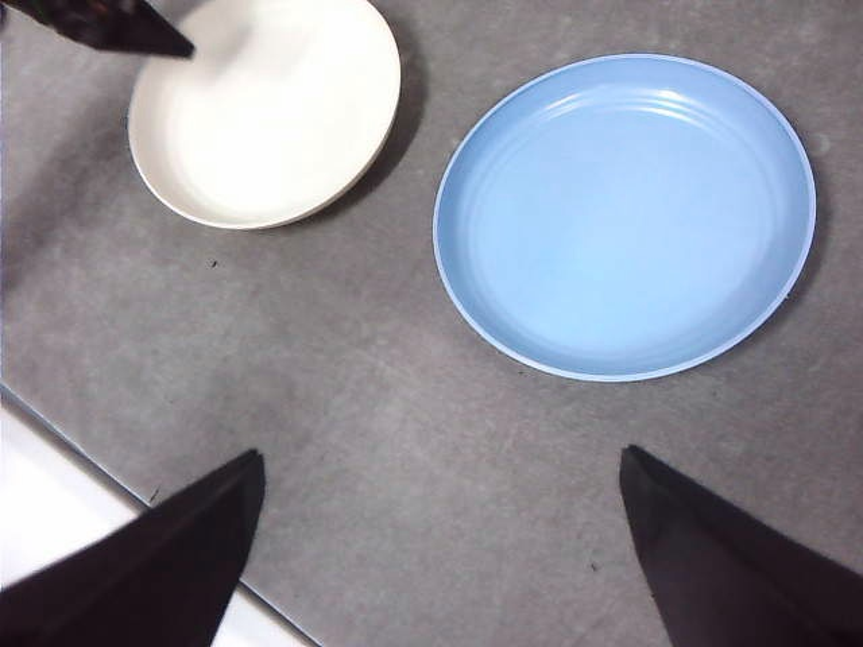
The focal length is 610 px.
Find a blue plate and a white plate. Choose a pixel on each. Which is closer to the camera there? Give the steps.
Blue plate: pixel (626, 217), depth ≈ 35.0 cm
White plate: pixel (270, 116), depth ≈ 45.3 cm
Compare the depths: 35.0 < 45.3
Closer to the camera: blue plate
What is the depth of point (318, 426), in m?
0.366
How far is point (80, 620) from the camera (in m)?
0.070
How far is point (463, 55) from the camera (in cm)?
42.9
